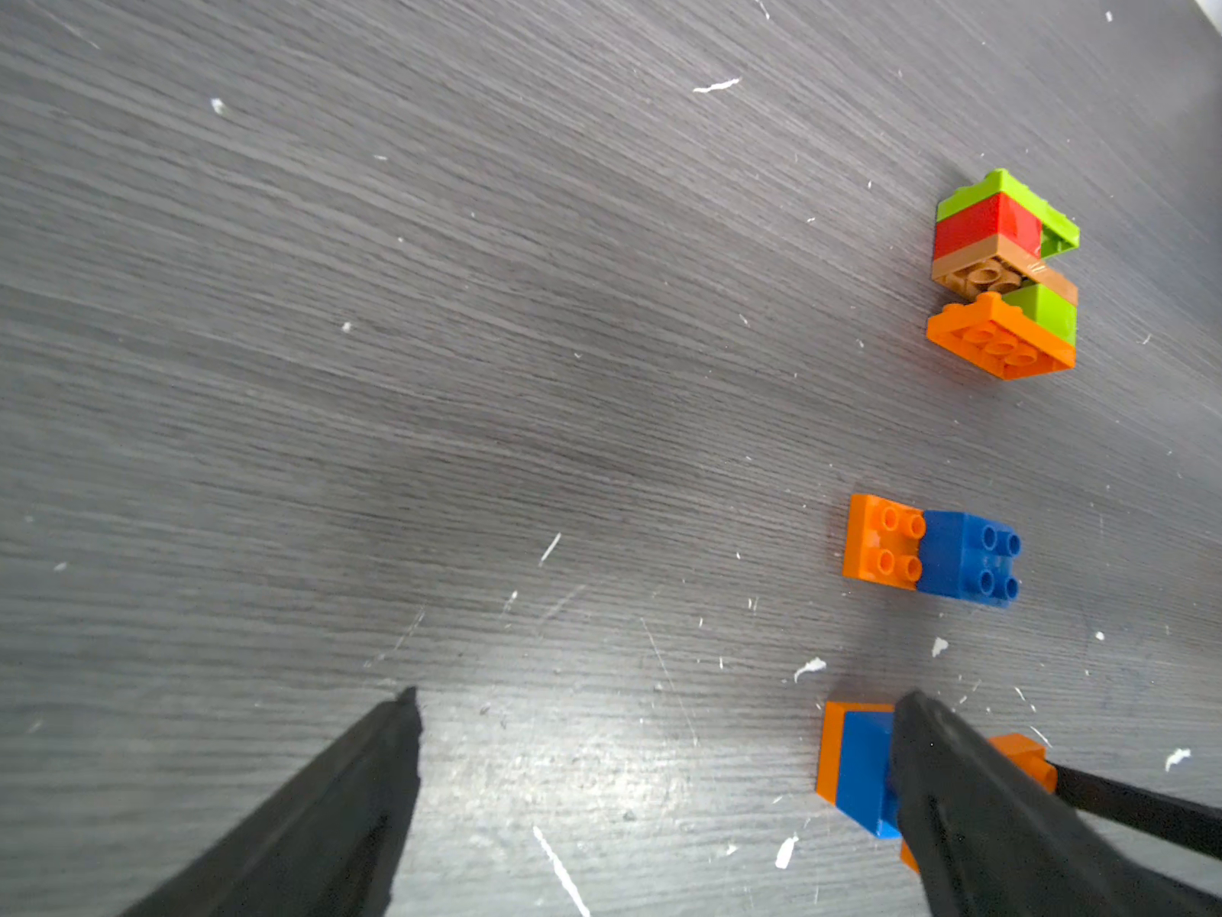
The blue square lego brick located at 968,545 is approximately 3.7 cm in width.
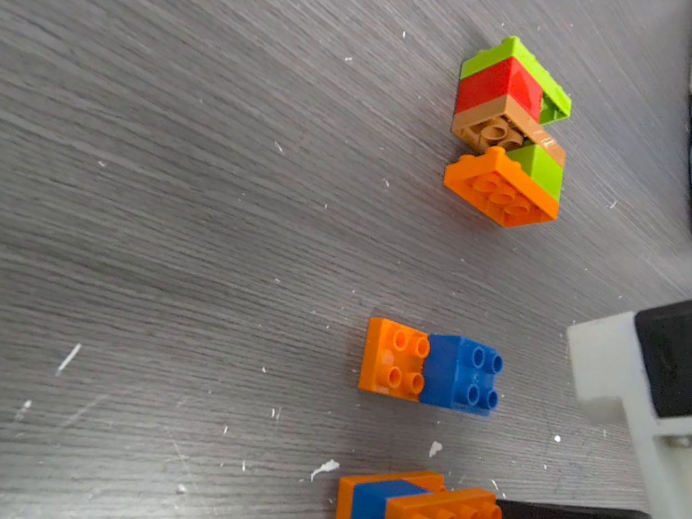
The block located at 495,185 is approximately 3.4 cm in width.
